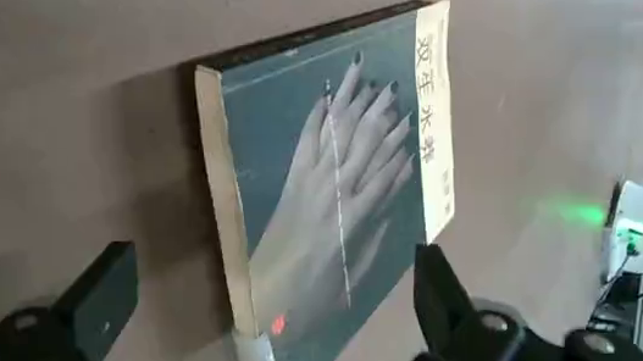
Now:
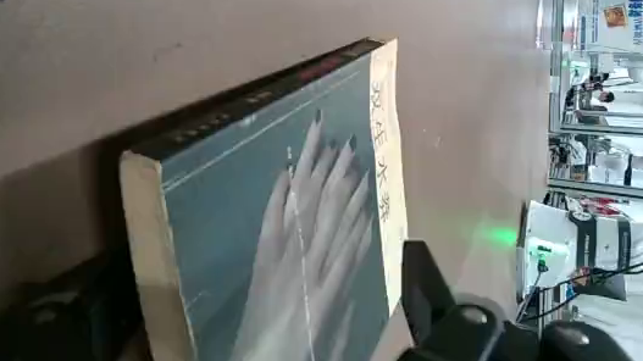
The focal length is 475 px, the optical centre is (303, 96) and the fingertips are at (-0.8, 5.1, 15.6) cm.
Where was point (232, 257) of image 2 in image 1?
[274, 153]
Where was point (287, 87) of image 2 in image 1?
[329, 31]
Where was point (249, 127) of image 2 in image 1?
[292, 58]
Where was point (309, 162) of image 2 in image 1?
[347, 95]
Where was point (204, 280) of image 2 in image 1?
[251, 162]
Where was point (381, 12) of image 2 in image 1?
out of view
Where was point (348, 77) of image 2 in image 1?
[390, 29]
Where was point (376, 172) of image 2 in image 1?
[419, 117]
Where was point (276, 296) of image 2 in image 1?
[310, 194]
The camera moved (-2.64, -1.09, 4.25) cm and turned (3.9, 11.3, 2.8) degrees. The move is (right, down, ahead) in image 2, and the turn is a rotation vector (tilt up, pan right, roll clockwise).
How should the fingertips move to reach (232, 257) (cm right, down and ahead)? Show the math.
In image 1: (274, 153)
Lens distortion: small
Corrected for the turn = (274, 153) rotated by (-3.9, -11.3, -2.8) degrees = (181, 192)
Shift in y = 192 - 257 = -65 px
Pixels from centre = 192 - 96 = 96 px
Depth = (focal length · move down - pixels from centre · move ahead) / shift = (475 · (-1.09) - 96 · 4.25) / (-65) = (-517.75 - 408) / (-65) = -925.75 / (-65) = 14.2 cm
Right of the camera = (x - centre x) · depth / focal length = (232 - 303) · 14.2 / 475 = -2.1 cm
Down from the camera = (y - centre y) · depth / focal length = (257 - 96) · 14.2 / 475 = 4.8 cm
From the fingertips = (right, down, depth) - fingertips = (-2.1, 4.8, 14.2) - (-0.8, 5.1, 15.6) = (-1.3, -0.3, -1.4) cm
If I closed now, would that point be between the fingertips? yes
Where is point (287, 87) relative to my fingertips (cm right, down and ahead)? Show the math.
In image 1: (329, 31)
Lens distortion: small
Corrected for the turn = (329, 31) rotated by (-3.9, -11.3, -2.8) degrees = (233, 64)
Shift in x = 233 - 287 = -54 px
Pixels from centre = 233 - 303 = -70 px
Depth = (focal length · move right - pixels from centre · move ahead) / shift = (475 · (-2.64) - (-70) · 4.25) / (-54) = (-1254 - (-297.5)) / (-54) = -956.5 / (-54) = 17.7 cm
Right of the camera = (x - centre x) · depth / focal length = (287 - 303) · 17.7 / 475 = -0.6 cm
Down from the camera = (y - centre y) · depth / focal length = (87 - 96) · 17.7 / 475 = -0.3 cm
From the fingertips = (right, down, depth) - fingertips = (-0.6, -0.3, 17.7) - (-0.8, 5.1, 15.6) = (0.2, -5.4, 2.1) cm
If I closed now, would that point be between the fingertips? no
